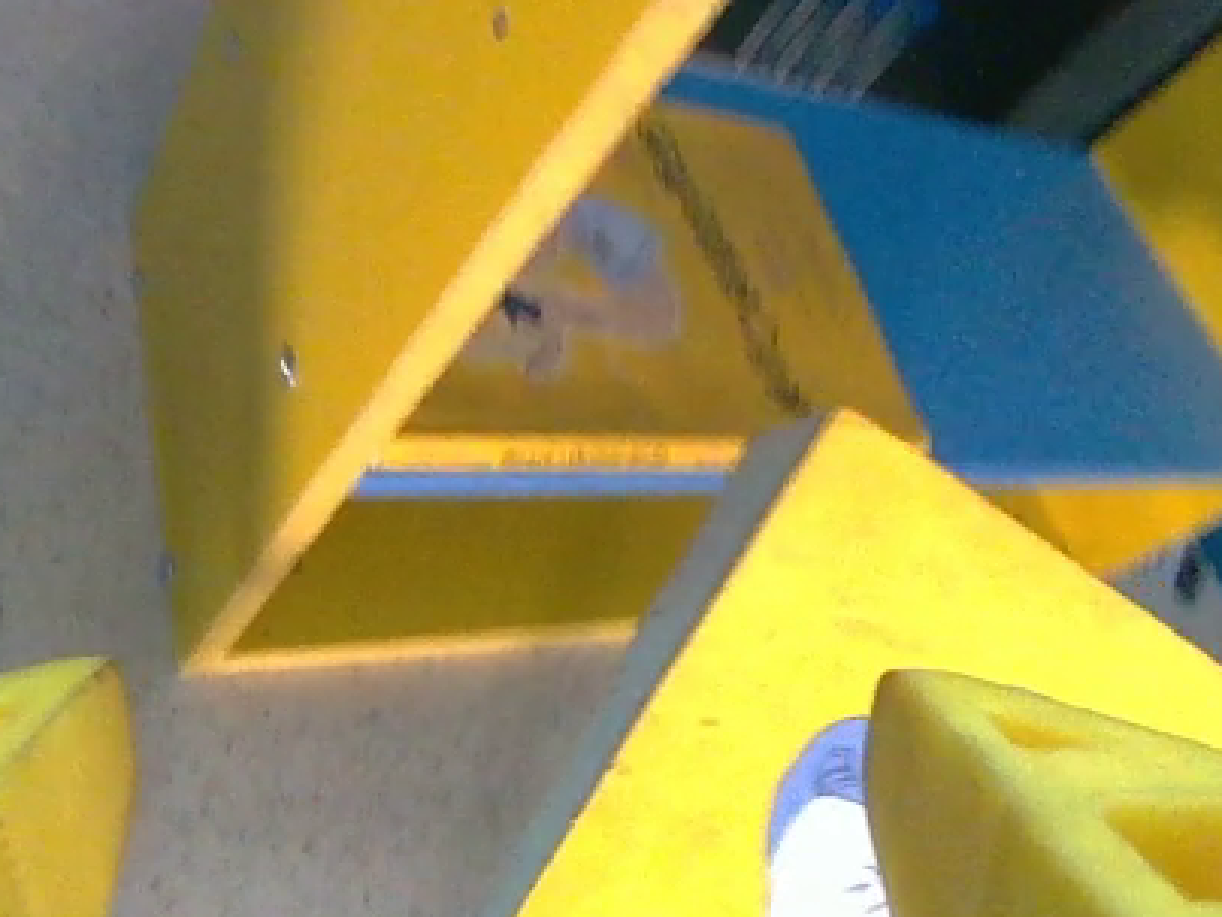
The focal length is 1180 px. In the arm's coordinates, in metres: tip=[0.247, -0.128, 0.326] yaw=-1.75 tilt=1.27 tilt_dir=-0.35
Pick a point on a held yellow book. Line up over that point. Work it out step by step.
Held yellow book: at (724, 785)
Where the gripper would land: below the image
Gap right in the image ≈ 0.091 m
Gap up in the image ≈ 0.041 m
Image right, in the arm's axes = (cos(yaw), sin(yaw)) = (cos(-1.75), sin(-1.75)) = (-0.178, -0.984)
Image up, in the arm's axes = (-sin(yaw), cos(yaw)) = (0.984, -0.178)
Move = gap right * image right + gap up * image up = 0.091 * (-0.178, -0.984) + 0.041 * (0.984, -0.178) = (0.024, -0.097) m
New position = tip + move = (0.247, -0.128) + (0.024, -0.097) = (0.271, -0.225) m
Distance to move = sqrt(0.024^2 + (-0.097)^2) = 0.100 m
Already lined up (within 0.02 m)? 0.100 >= 0.02, so no
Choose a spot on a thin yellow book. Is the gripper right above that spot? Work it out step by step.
Thin yellow book: at (694, 301)
Where the gripper would land: below the image
Gap right in the image ≈ 0.151 m
Gap up in the image ≈ 0.231 m
Image right, in the arm's axes = (cos(yaw), sin(yaw)) = (cos(-1.75), sin(-1.75)) = (-0.178, -0.984)
Image up, in the arm's axes = (-sin(yaw), cos(yaw)) = (0.984, -0.178)
Move = gap right * image right + gap up * image up = 0.151 * (-0.178, -0.984) + 0.231 * (0.984, -0.178) = (0.200, -0.190) m
New position = tip + move = (0.247, -0.128) + (0.200, -0.190) = (0.447, -0.318) m
Distance to move = sqrt(0.200^2 + (-0.190)^2) = 0.276 m
Lined up (within 0.02 m)? 0.276 >= 0.02, so no
